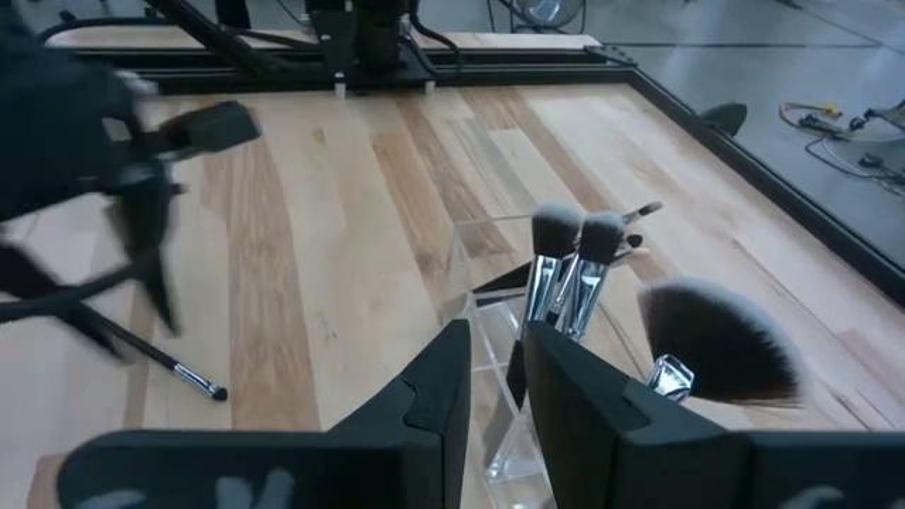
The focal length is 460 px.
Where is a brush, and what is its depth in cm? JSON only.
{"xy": [724, 351], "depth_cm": 17.1}
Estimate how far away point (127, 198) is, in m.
0.211
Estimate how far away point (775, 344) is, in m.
0.161
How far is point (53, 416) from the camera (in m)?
0.236
